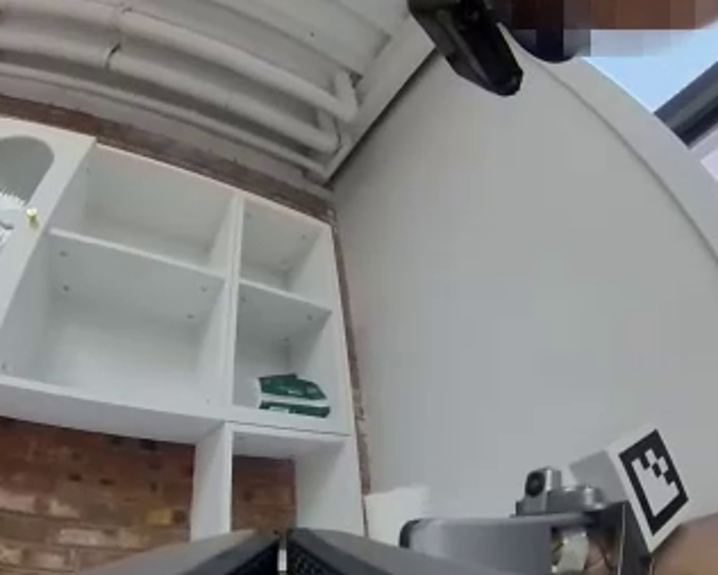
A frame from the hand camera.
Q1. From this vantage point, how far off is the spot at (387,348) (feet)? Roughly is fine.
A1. 4 ft.

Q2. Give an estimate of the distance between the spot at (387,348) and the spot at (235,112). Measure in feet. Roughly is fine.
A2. 4 ft.

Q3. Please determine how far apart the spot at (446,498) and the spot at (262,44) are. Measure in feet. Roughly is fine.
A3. 7 ft.

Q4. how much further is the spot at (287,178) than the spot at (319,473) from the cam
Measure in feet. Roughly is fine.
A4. 3 ft.

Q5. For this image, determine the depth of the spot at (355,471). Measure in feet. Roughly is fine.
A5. 2 ft.

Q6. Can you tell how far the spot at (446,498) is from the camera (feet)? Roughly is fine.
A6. 3 ft.

